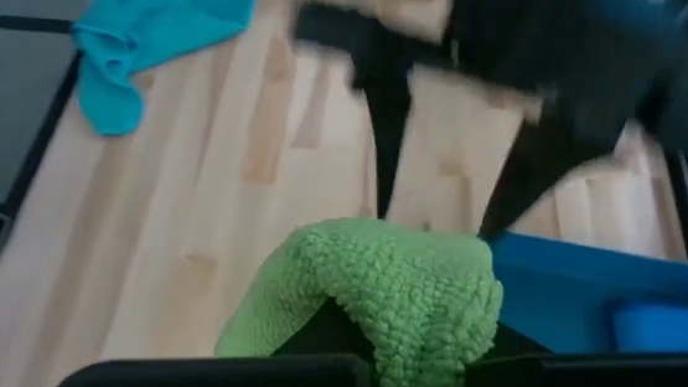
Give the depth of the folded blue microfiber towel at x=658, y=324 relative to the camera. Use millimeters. 355mm
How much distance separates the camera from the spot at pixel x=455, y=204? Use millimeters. 446mm
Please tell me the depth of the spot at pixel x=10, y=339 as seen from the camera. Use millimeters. 398mm
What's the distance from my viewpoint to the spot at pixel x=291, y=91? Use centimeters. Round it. 51cm
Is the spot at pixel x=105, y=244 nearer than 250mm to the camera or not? Nope
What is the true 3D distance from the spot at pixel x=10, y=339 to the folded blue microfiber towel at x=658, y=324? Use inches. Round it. 24in
